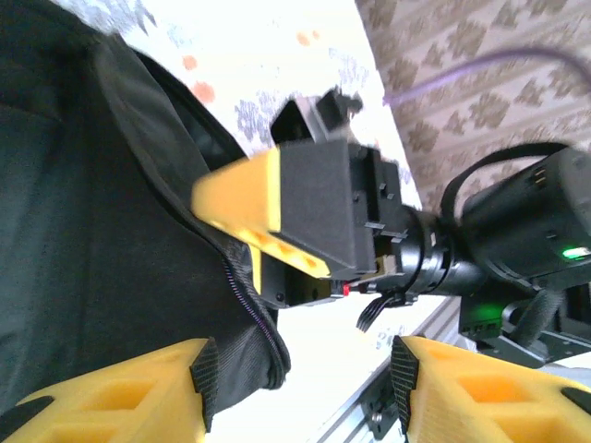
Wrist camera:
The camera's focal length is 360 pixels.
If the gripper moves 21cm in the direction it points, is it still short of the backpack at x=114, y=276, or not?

Nope.

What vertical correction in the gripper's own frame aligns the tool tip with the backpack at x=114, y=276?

Down by 4.4cm.

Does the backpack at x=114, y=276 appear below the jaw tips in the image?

Nope.

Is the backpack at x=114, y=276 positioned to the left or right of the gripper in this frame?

Left.

